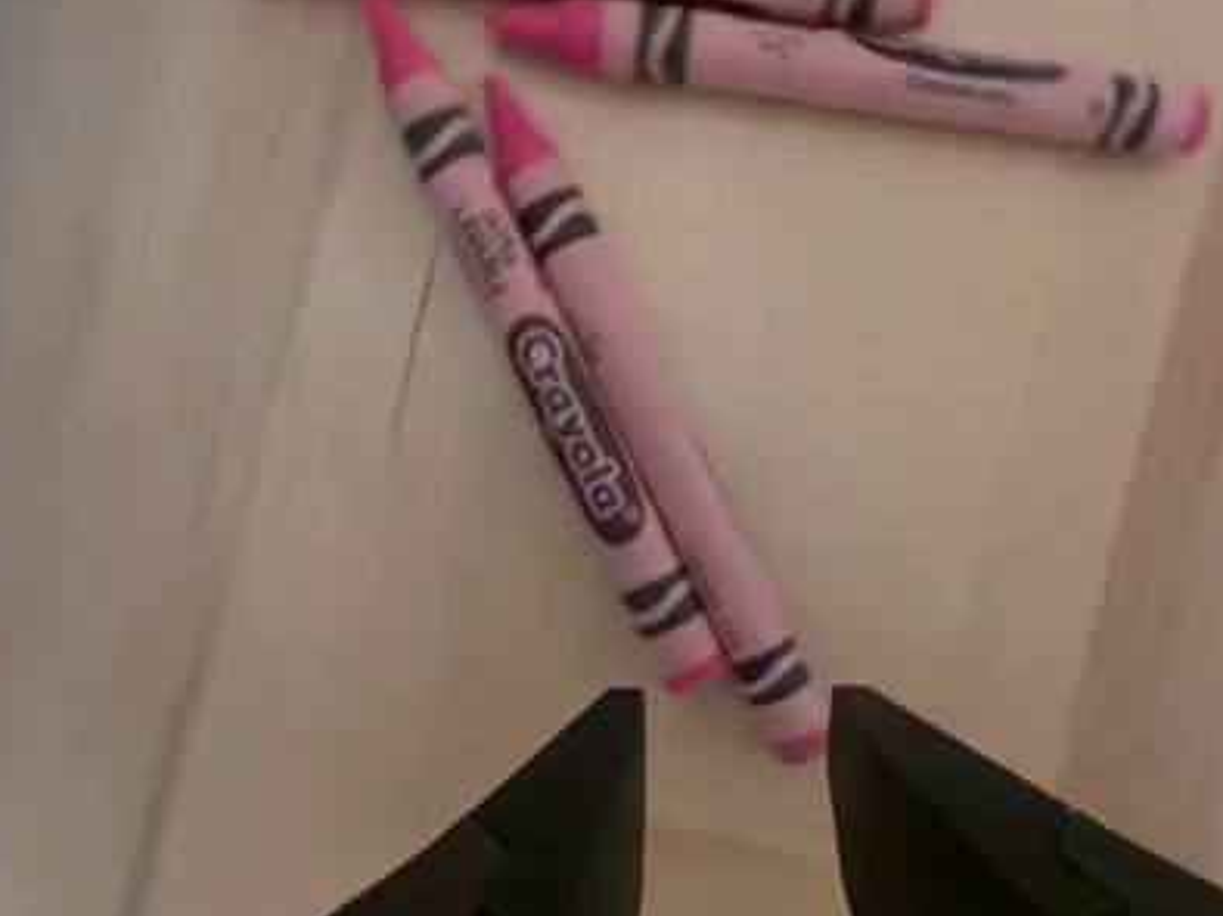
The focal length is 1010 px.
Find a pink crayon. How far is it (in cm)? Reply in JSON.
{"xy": [777, 684], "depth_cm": 12.7}
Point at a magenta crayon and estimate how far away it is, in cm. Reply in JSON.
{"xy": [653, 45], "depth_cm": 12.4}
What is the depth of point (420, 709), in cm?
12.7
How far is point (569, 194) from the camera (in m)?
0.123
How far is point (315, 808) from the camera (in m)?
0.125
